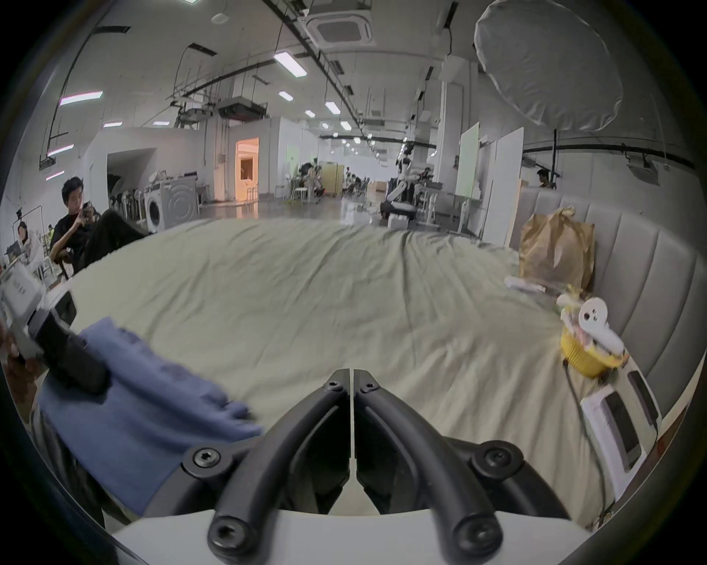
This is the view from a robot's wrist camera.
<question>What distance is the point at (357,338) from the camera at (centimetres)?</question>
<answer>29.8 centimetres</answer>
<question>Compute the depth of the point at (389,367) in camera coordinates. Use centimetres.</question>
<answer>25.4 centimetres</answer>
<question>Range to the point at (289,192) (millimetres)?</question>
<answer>6120 millimetres</answer>
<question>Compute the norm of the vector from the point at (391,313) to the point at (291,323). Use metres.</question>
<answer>0.171 metres</answer>
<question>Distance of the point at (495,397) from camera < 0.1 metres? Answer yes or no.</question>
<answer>no</answer>
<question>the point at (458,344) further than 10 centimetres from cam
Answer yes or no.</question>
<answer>yes</answer>
